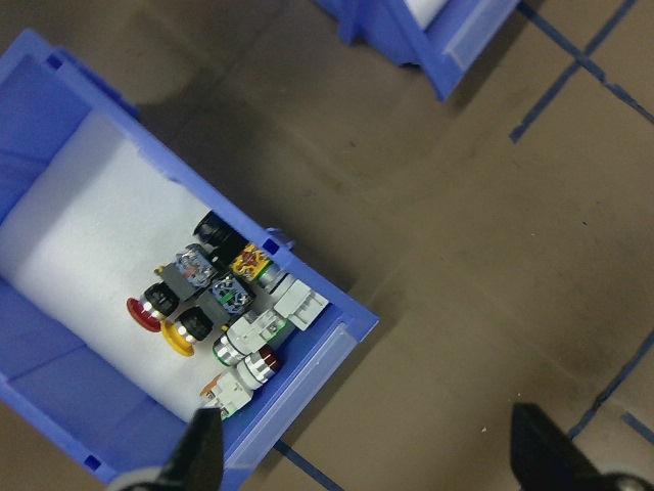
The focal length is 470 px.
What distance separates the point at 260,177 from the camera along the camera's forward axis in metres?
0.440

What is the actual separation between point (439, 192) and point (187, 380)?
0.289m

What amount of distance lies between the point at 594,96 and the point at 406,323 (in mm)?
276

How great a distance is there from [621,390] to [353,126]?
0.362 meters

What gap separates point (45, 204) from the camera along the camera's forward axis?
0.423 m

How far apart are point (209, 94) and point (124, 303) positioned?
206 millimetres

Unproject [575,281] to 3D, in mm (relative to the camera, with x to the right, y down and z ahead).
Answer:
(233, 35, 449)

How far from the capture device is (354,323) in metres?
0.349

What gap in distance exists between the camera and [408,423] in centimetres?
45.5

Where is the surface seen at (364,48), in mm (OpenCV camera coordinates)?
(31, -181, 436)

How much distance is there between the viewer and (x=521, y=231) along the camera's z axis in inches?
17.57

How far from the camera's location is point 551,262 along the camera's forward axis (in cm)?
44.8

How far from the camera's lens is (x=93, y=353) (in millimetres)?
425

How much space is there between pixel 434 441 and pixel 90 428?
0.303 metres

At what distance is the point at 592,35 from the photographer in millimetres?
439

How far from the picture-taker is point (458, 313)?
1.474ft

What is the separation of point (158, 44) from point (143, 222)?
6.55 inches

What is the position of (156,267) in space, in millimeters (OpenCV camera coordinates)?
(-159, 21, 430)
